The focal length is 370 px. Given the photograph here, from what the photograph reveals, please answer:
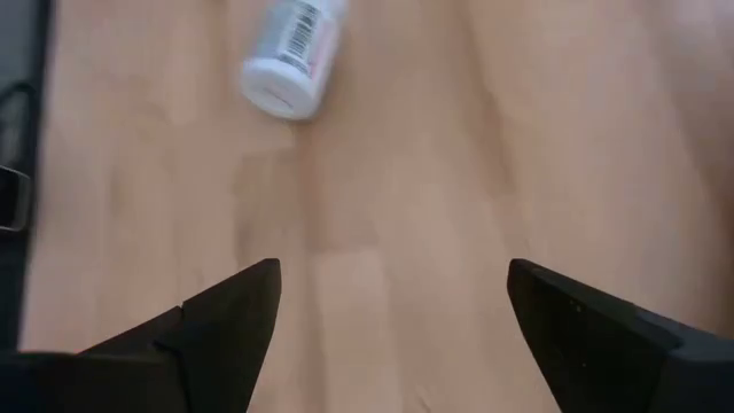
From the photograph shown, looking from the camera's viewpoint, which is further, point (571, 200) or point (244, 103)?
point (244, 103)

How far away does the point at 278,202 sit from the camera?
24.8 cm

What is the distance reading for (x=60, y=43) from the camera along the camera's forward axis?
30.3cm

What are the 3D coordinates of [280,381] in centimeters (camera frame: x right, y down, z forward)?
(-5.0, 10.1, 21.8)

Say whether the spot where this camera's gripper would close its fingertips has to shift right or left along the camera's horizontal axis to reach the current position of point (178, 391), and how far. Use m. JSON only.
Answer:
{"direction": "left", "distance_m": 0.040}

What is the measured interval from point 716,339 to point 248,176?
0.793 ft

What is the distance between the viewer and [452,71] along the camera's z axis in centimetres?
26.1

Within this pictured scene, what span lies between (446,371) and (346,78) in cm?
20.4

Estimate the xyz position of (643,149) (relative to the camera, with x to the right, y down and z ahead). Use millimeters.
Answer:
(178, -38, 234)

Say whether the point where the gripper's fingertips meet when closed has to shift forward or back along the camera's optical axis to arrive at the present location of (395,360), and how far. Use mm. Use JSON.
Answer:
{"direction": "forward", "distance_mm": 106}

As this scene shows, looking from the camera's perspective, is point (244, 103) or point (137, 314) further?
point (244, 103)

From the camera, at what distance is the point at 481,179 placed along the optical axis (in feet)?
0.783

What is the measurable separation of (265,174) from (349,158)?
58 mm

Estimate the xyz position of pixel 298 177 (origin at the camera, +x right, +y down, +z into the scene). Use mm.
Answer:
(-45, -22, 251)

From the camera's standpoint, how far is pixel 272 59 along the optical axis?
216 mm

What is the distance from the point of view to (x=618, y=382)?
67mm

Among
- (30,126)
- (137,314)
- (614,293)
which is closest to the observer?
(614,293)

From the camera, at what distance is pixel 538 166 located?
0.238 meters

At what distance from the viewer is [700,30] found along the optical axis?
0.827ft

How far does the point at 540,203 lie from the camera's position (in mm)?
231

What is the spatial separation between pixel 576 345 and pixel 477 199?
0.537ft

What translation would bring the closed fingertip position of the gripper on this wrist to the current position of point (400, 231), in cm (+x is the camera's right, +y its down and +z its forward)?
(1.2, -0.5, 12.6)

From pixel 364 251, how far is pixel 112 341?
0.581 feet

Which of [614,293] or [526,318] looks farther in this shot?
[614,293]

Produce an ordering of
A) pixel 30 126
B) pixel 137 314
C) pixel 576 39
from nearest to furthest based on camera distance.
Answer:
1. pixel 137 314
2. pixel 576 39
3. pixel 30 126

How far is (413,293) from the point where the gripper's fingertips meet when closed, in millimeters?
121

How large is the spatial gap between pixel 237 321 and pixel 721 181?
28.8 centimetres
